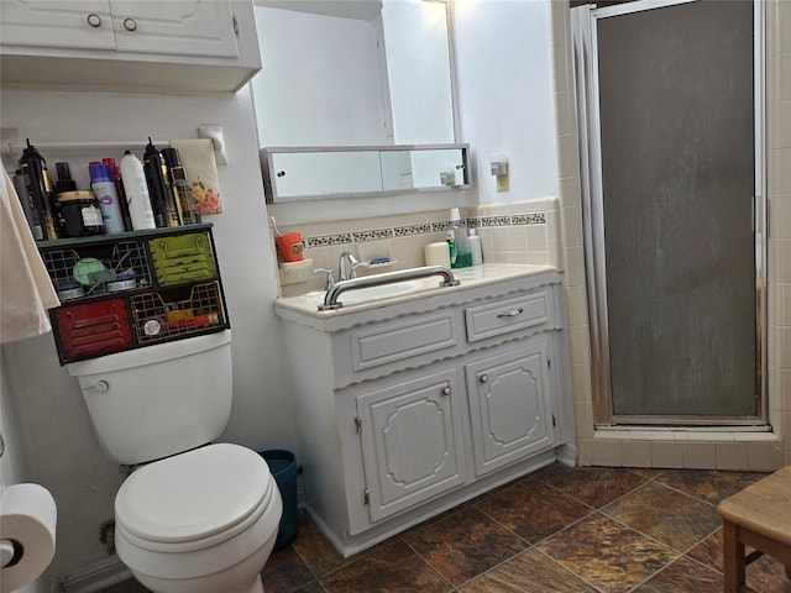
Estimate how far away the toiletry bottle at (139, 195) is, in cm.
149.4
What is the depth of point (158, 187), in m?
1.551
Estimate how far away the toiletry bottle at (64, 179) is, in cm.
144.0
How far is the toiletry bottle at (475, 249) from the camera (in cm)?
227.9
